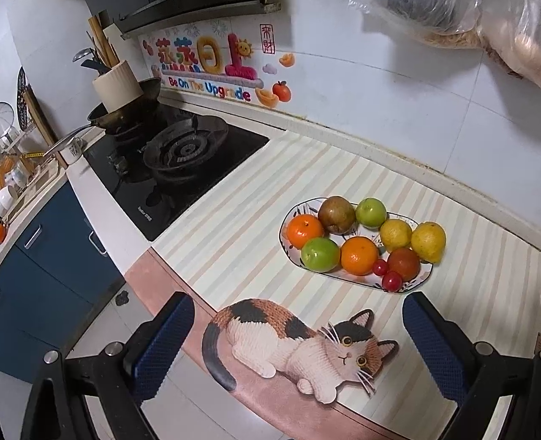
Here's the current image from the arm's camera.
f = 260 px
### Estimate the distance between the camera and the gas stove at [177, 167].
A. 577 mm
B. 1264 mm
A.

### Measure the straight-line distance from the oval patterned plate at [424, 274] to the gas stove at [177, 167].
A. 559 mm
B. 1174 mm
A.

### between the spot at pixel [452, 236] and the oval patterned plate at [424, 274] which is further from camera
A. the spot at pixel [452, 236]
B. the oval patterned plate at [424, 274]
A.

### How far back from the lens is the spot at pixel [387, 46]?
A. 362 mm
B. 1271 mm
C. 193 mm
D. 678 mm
A.

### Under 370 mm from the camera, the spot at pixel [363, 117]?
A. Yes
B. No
B.

